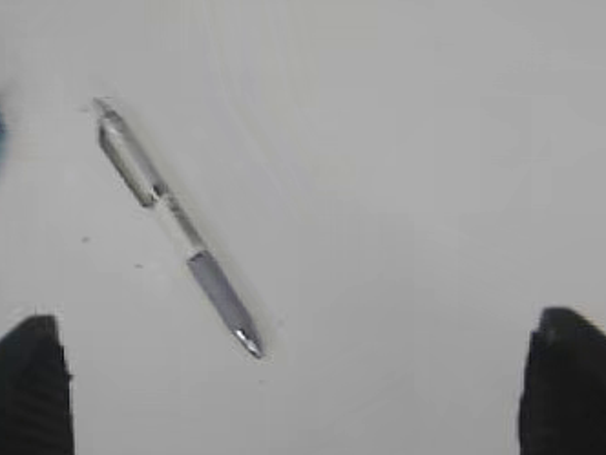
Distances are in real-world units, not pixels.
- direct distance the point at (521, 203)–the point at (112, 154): 200 mm.
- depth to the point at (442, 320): 427 mm.
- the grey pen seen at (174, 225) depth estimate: 433 mm.
